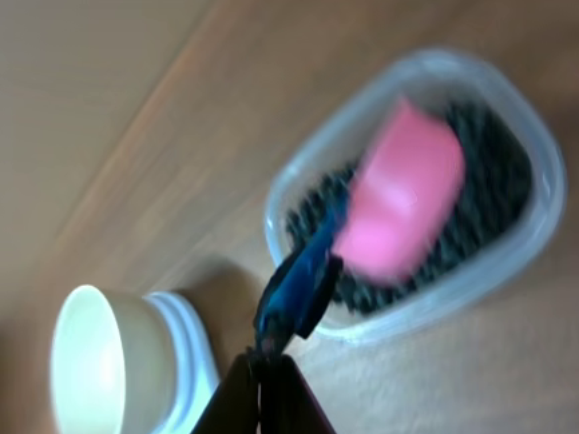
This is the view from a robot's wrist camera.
d(the point at (153, 176), the point at (356, 151)) (cm) = 34
depth reading for the point at (11, 427) (cm) = 83
distance from camera to the point at (260, 192) (cm) = 40
the point at (232, 212) vs the point at (356, 151) farther = point at (232, 212)
